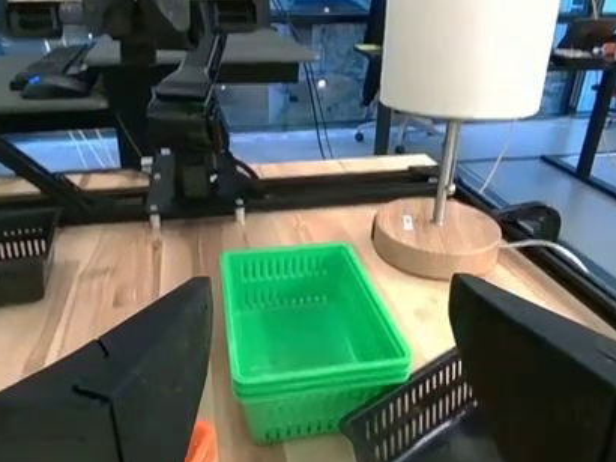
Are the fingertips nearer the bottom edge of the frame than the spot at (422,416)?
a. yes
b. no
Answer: b
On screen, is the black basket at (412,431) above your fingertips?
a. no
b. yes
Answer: a
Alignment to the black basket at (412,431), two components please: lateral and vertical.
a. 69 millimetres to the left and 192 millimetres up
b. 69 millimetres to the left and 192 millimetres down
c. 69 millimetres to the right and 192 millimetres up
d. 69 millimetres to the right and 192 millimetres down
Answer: d
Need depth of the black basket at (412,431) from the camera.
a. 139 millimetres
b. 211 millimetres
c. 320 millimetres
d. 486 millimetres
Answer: c
